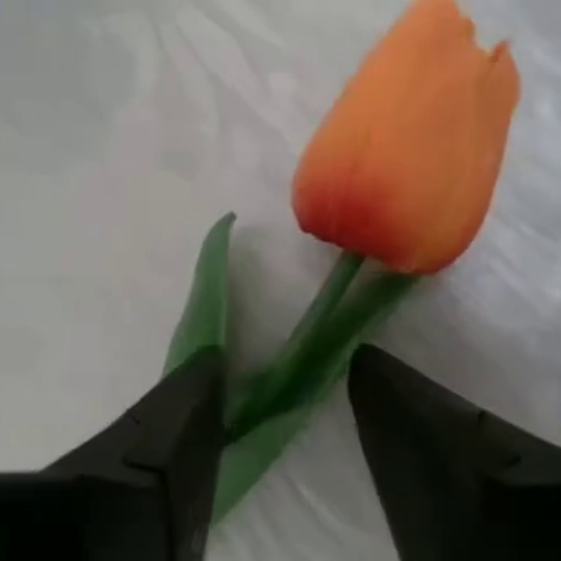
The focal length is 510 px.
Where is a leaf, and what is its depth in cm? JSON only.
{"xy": [200, 329], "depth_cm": 11.4}
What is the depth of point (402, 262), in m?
0.078
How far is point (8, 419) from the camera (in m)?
0.129
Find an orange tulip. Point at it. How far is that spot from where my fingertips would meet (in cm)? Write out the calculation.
Where the fingertips would meet: pixel (289, 370), depth ≈ 10.9 cm
Orange tulip: pixel (395, 179), depth ≈ 7.0 cm
Forward = object depth − fingertip depth = 7.0 − 10.9 = -3.9 cm
Right of the fingertips ≈ 1.1 cm
Down from the fingertips ≈ -3.3 cm
Straight-line distance = √(forward² + right² + down²) = √((-3.9)² + 1.1² + (-3.3)²) = 5.2 cm
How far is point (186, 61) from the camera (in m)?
0.120
